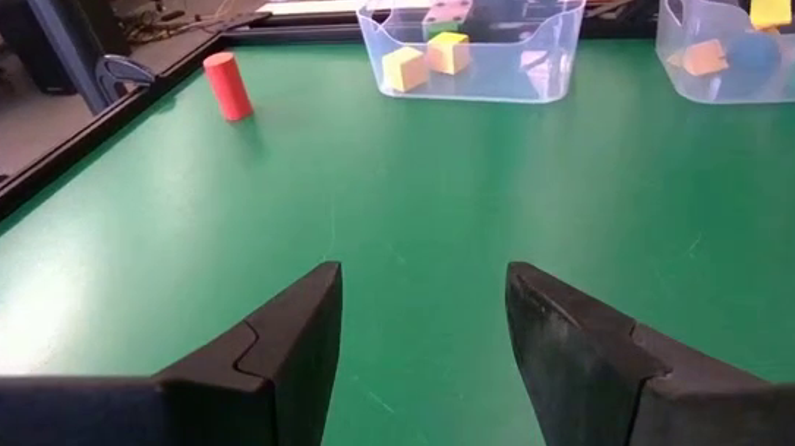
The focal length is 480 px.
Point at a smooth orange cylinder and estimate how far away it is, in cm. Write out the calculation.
Pixel: (221, 66)
Endpoints: (216, 55), (238, 118)
Span in pixels = sqrt((238 - 216)^2 + (118 - 55)^2) = 67 px
Actual span ≈ 6.3 cm
Distance = focal length * actual span / span in pixels = 480 * 6.3 / 67 = 45.1 cm
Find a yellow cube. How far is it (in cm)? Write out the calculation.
Pixel: (403, 62)
Endpoints: (384, 74), (425, 64)
Span in pixels = sqrt((425 - 384)^2 + (74 - 64)^2) = 42 px
Actual span ≈ 4.1 cm
Distance = focal length * actual span / span in pixels = 480 * 4.1 / 42 = 46.9 cm
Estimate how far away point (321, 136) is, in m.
0.426
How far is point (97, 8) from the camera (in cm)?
307.7
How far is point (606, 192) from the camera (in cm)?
31.5
